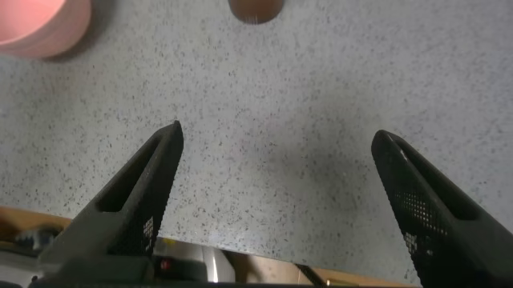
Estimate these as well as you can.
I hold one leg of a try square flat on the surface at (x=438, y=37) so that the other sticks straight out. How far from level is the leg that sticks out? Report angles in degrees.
90
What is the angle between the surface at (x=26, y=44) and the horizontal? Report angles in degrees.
90
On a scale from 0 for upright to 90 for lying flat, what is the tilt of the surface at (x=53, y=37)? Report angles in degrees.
8
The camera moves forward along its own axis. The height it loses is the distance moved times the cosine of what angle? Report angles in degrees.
8
